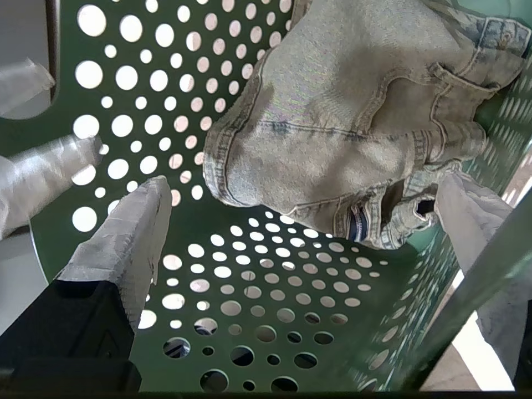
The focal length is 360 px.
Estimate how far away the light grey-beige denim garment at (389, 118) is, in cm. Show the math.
Real span ≈ 22.8 cm
Edges: (251, 77), (483, 146)
Apparent span = sqrt((483 - 251)^2 + (146 - 77)^2) = 242 px
Depth = focal length * real span / apparent span = 360 * 22.8 / 242 = 33.9 cm
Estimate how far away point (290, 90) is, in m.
0.322
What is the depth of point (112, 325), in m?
0.082
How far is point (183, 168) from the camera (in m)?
0.379
